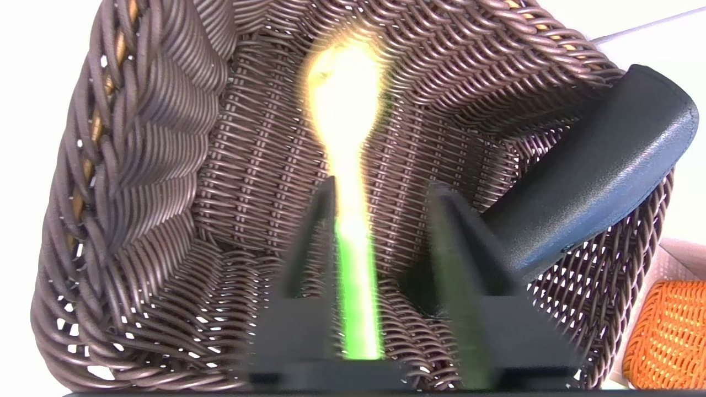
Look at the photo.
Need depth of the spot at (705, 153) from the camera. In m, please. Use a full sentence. The distance from the camera to the spot at (705, 153) is 0.255 metres.
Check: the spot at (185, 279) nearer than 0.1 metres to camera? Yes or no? No.
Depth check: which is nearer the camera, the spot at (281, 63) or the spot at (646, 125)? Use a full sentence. Comparing the spot at (281, 63) and the spot at (646, 125), the smaller distance from the camera belongs to the spot at (646, 125).
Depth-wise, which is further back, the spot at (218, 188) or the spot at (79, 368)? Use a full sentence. For the spot at (218, 188) versus the spot at (79, 368), the deeper object is the spot at (218, 188).
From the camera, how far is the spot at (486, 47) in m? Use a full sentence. The range from the camera to the spot at (486, 47) is 0.187 metres.
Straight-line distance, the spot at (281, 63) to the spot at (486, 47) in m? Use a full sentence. The distance of the spot at (281, 63) from the spot at (486, 47) is about 0.117 metres.
